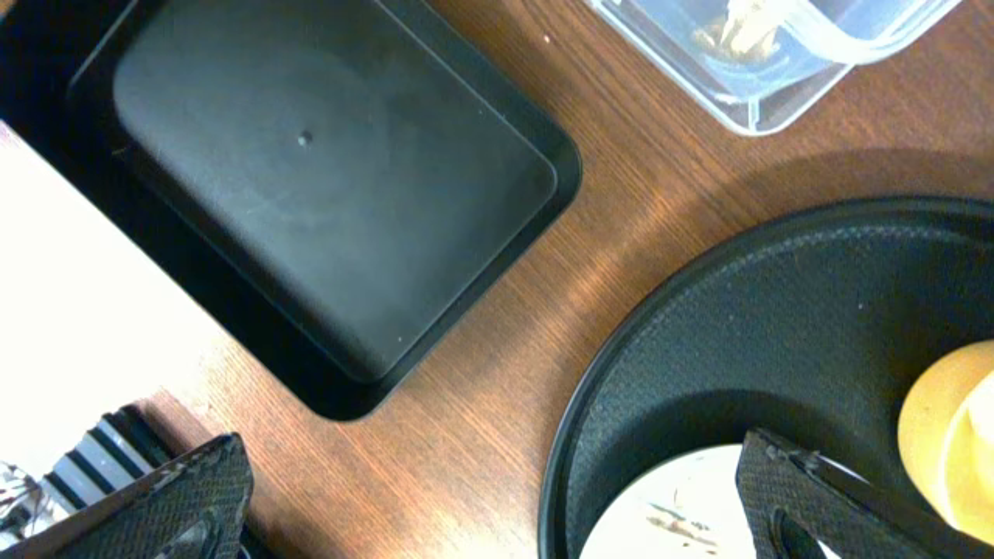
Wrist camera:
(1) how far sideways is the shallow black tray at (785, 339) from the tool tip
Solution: right: 158 mm
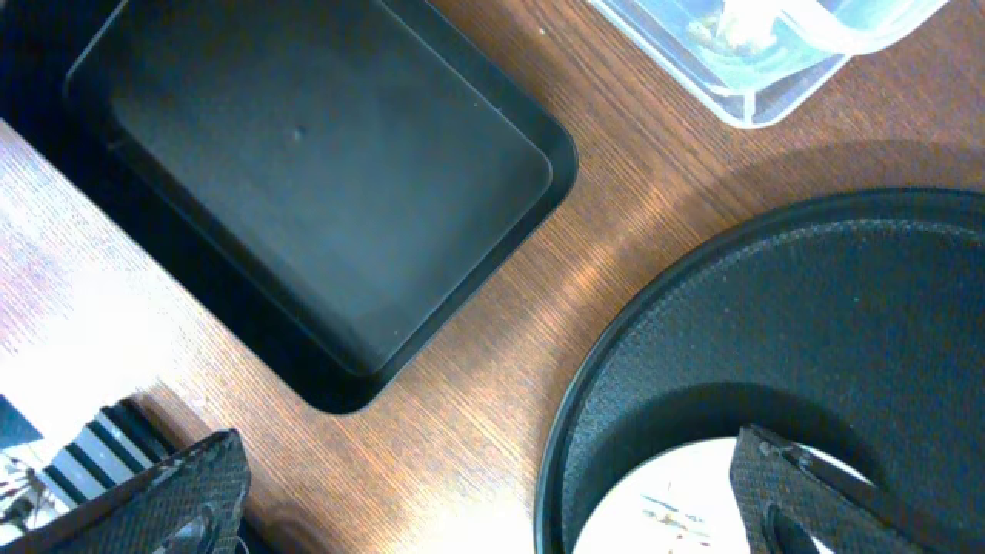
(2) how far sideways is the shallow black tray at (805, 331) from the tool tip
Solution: right: 171 mm
